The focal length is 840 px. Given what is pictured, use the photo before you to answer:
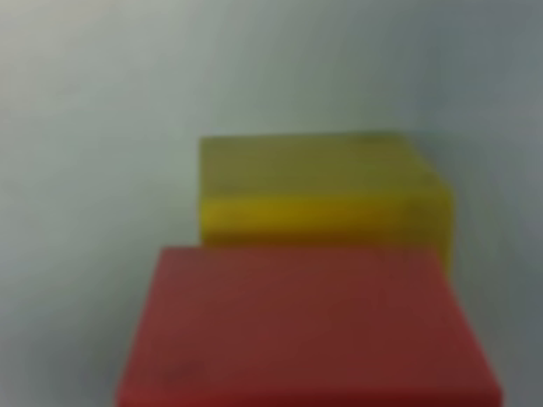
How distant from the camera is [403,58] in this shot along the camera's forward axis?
16.8 centimetres

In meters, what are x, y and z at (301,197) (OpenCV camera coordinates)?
(0.005, -0.001, 0.136)

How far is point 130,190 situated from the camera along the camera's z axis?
0.17m

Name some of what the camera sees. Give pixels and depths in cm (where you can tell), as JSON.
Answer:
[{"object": "yellow block", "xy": [321, 203], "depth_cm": 13.7}, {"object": "red block", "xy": [307, 393]}]

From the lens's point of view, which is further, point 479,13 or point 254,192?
point 479,13

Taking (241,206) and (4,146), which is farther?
(4,146)

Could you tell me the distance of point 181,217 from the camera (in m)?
0.17

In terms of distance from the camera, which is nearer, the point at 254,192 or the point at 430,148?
the point at 254,192

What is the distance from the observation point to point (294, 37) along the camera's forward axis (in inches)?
6.50

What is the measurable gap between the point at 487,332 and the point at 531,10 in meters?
0.07

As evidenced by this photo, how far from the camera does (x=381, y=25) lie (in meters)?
0.17

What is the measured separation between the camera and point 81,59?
6.35 inches

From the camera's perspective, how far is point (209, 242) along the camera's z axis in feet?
0.45

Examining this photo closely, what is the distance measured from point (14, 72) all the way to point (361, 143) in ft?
0.22

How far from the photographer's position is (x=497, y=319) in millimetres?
185

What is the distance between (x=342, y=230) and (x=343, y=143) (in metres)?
0.03

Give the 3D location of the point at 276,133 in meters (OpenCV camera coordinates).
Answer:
(0.001, -0.014, 0.170)

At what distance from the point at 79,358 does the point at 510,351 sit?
0.09m
